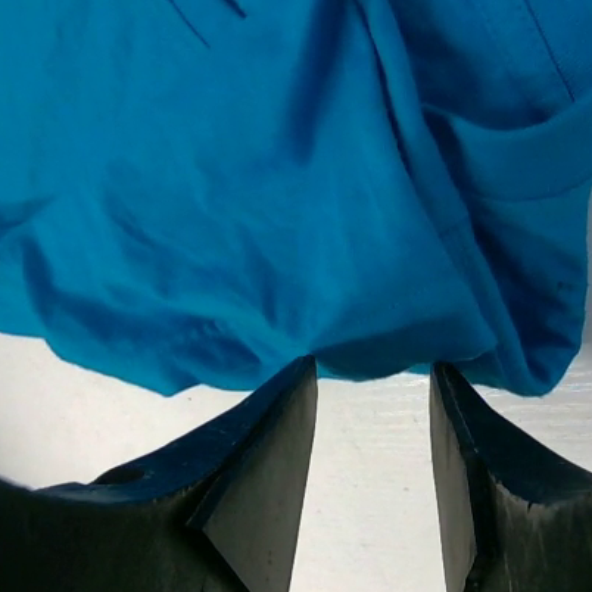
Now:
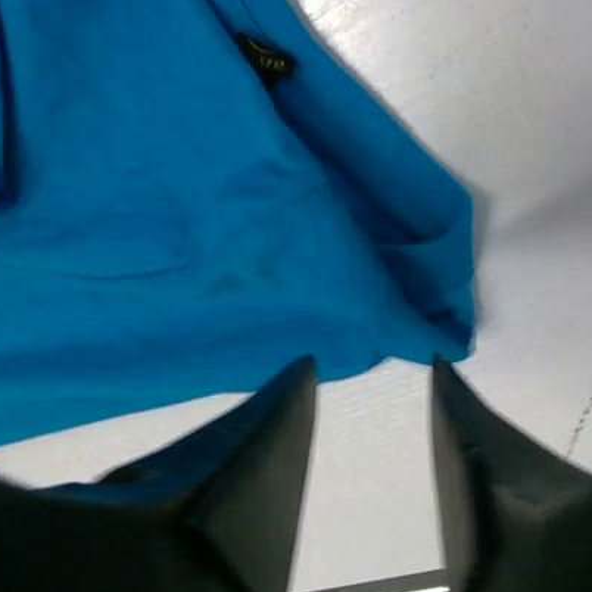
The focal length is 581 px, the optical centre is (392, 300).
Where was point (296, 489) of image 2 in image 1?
on the gripper
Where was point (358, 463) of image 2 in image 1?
hidden
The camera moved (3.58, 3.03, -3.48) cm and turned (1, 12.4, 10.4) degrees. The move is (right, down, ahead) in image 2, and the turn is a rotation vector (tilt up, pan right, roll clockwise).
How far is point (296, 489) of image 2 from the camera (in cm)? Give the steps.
Match in image 1: it moves with the camera, so can't triangulate
Depth by eye ≈ 12.4 cm
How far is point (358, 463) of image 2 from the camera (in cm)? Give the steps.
Match in image 1: hidden, so can't triangulate
Depth by eye ≈ 24.2 cm
